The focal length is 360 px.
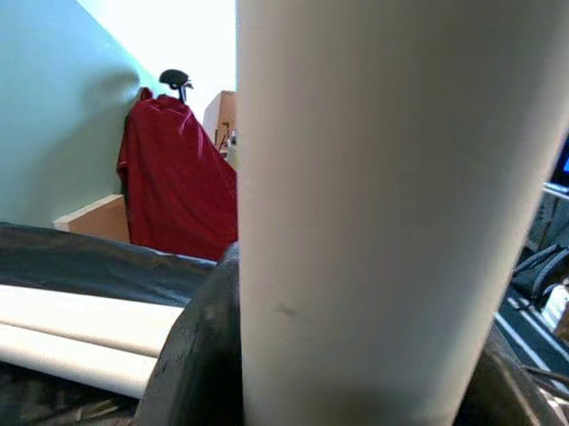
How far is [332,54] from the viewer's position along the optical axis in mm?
40

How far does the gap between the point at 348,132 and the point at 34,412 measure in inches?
15.83

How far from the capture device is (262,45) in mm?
44

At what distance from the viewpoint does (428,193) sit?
45mm

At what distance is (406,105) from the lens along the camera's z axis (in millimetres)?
40

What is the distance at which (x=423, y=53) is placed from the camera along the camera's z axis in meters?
0.038

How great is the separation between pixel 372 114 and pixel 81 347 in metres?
0.414

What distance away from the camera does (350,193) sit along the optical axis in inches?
1.78

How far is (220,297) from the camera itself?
65mm

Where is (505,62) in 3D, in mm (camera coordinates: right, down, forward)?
(23, -16, 39)

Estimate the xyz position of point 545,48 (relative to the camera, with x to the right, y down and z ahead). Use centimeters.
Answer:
(2.7, -1.8, 3.9)

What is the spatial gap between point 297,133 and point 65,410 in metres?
0.388

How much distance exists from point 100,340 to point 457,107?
43.1 centimetres

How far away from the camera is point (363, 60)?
0.129 ft

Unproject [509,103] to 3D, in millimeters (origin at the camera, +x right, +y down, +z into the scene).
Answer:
(25, -12, 41)

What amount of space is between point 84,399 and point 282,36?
397 millimetres

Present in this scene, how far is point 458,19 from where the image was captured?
3.7cm

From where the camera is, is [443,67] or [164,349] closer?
[443,67]

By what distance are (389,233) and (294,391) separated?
3.0 centimetres

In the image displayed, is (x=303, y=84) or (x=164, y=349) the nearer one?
(x=303, y=84)
